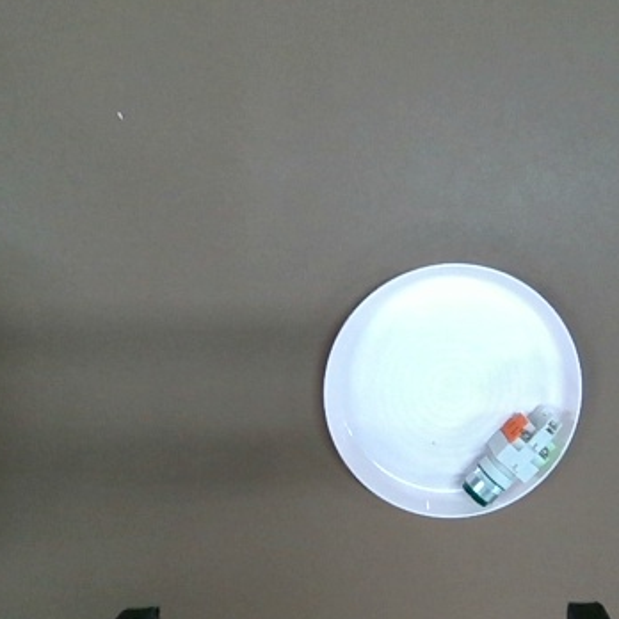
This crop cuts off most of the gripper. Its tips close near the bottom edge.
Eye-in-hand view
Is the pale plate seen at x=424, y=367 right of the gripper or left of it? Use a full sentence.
Relative to my fingers, the pale plate seen at x=424, y=367 is on my right.
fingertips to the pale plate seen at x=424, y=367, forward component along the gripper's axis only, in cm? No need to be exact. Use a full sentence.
Counting only the direction the gripper points, the pale plate seen at x=424, y=367 is ahead of the jaw tips by 34 cm.
